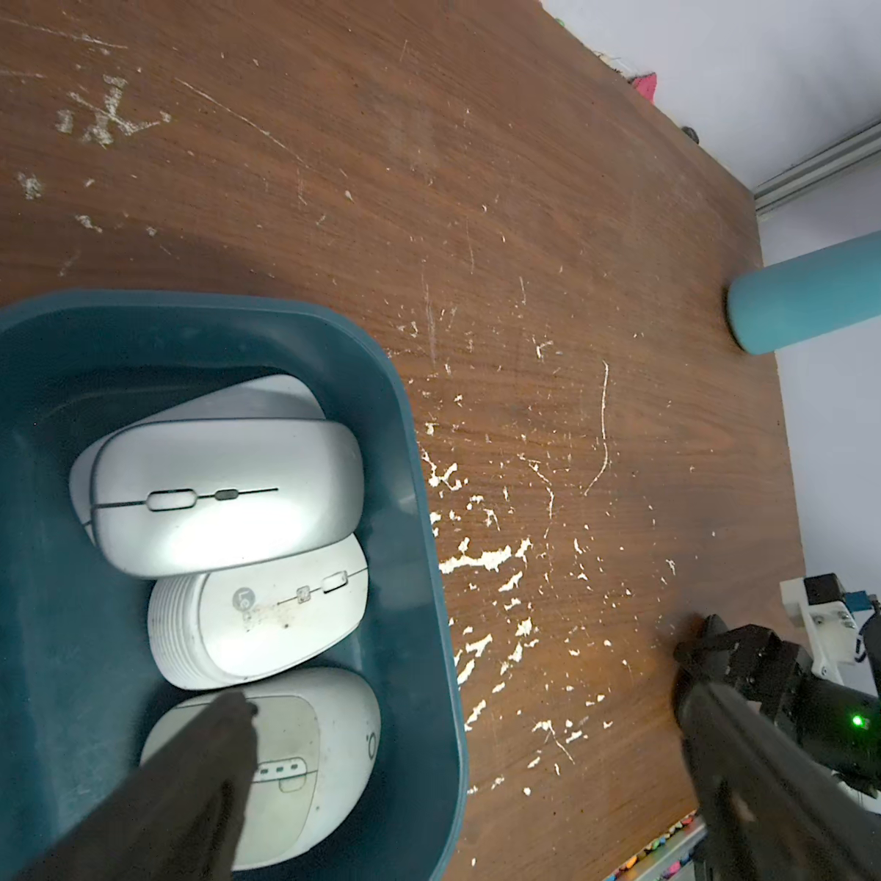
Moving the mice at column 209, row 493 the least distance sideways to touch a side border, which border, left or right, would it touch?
left
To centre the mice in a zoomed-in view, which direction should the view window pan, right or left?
left
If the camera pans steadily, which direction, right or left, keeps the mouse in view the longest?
left
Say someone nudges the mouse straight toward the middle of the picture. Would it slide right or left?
right
